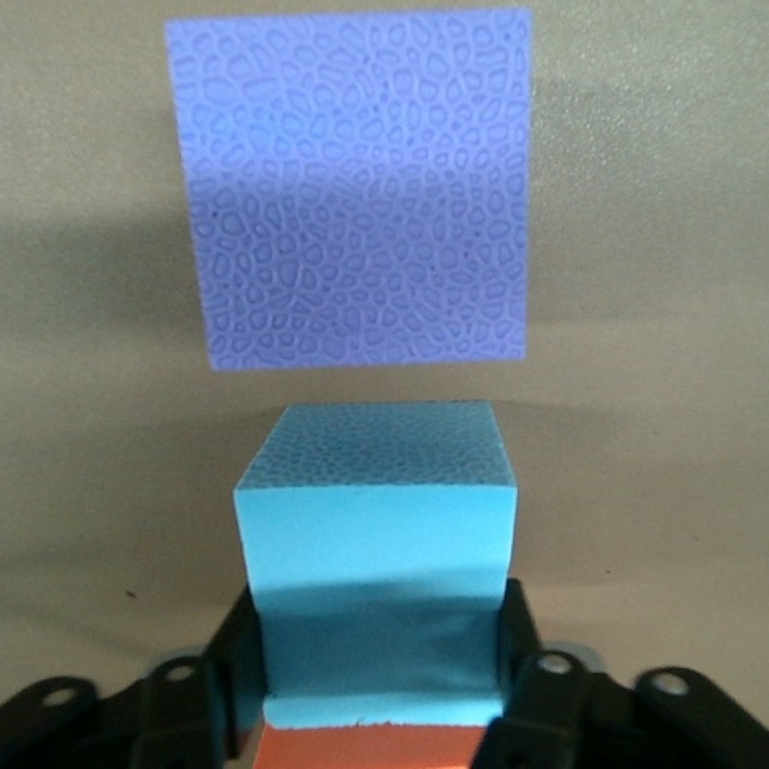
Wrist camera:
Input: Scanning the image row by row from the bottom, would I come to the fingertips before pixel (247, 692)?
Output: No
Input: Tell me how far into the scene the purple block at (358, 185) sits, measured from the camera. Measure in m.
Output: 0.105 m
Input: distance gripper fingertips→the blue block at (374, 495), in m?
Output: 0.049 m
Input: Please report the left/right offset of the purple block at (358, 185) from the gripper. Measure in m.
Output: Left: 0.001 m
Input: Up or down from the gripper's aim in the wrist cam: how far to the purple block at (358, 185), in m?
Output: Up: 0.100 m
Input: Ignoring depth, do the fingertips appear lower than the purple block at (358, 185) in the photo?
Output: Yes
